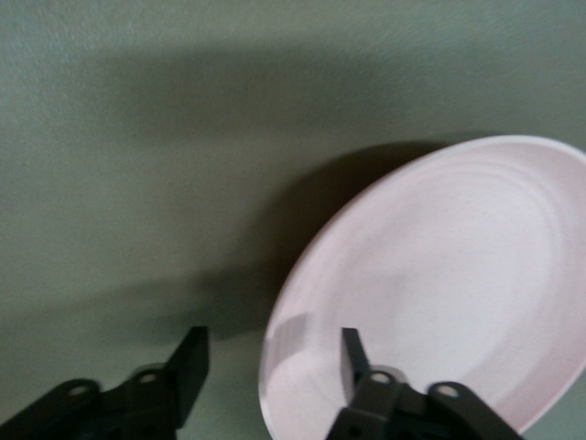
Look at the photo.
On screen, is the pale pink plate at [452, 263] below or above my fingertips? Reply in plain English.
In the image, the pale pink plate at [452, 263] is above the fingertips.
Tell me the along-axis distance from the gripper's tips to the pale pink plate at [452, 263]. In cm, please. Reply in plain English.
Projected onto the approach axis, the distance from the fingertips to the pale pink plate at [452, 263] comes to 2.2 cm.
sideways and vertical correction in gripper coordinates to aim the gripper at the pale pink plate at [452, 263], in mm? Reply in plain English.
The alignment correction needed for the pale pink plate at [452, 263] in the tool frame is 91 mm right and 40 mm up.
